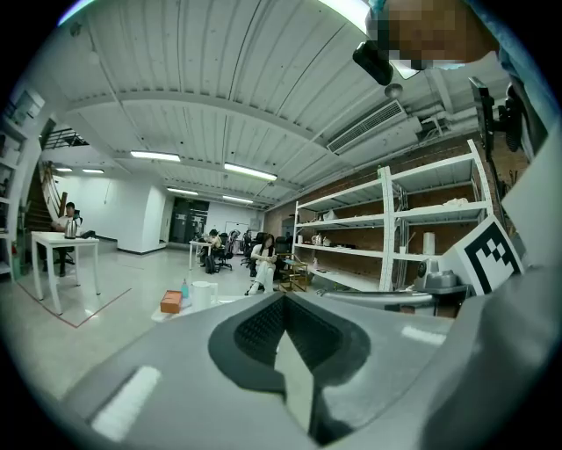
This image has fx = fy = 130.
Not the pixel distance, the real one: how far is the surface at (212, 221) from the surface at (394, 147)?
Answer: Approximately 6.10 m.
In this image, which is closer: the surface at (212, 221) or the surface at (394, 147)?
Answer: The surface at (394, 147).
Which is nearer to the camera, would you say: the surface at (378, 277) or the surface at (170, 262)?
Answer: The surface at (378, 277).
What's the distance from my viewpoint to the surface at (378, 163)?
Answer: Approximately 1.87 m.
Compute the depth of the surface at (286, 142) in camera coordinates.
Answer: Approximately 2.26 m.
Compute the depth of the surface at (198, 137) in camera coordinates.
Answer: Approximately 2.06 m.
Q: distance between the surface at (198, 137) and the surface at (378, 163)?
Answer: Approximately 3.37 m.
